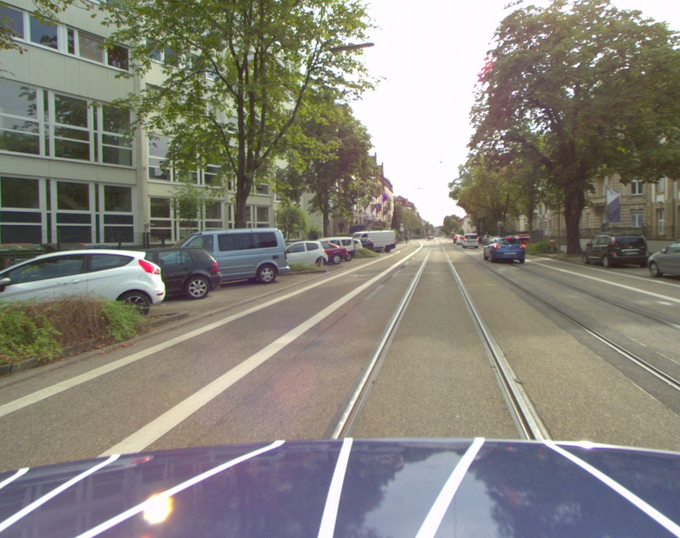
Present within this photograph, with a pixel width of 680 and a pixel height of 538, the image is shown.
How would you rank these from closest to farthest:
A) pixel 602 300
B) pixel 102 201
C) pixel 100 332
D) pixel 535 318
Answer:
pixel 100 332 → pixel 535 318 → pixel 602 300 → pixel 102 201

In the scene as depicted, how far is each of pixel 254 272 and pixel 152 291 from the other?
18.4ft

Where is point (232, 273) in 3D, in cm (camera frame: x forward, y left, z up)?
(1304, 355, -14)

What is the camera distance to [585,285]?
12177 mm

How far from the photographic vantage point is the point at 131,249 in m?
18.8

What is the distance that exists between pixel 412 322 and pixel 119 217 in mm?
16450

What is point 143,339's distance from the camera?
259 inches

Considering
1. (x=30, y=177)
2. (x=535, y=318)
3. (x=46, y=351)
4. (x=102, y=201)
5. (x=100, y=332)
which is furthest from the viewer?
(x=102, y=201)

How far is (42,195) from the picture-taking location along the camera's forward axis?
16.2 m

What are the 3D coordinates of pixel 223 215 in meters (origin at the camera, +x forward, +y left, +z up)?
(27.00, 8.07, 3.76)

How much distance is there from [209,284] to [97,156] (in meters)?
11.5

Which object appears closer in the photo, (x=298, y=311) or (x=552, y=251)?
(x=298, y=311)

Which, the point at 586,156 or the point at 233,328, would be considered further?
the point at 586,156

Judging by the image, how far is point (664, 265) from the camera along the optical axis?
13418 mm

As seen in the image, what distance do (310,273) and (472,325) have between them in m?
10.7

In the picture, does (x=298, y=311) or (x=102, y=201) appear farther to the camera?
(x=102, y=201)

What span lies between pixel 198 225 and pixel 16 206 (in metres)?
9.16

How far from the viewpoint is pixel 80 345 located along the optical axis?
231 inches

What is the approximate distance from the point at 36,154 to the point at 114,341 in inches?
650

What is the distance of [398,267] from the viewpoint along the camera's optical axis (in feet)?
67.5

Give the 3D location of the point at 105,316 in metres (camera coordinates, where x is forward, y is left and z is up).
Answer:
(6.32, 3.72, -0.74)

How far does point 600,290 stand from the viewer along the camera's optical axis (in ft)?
36.7

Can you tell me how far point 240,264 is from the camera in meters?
13.1
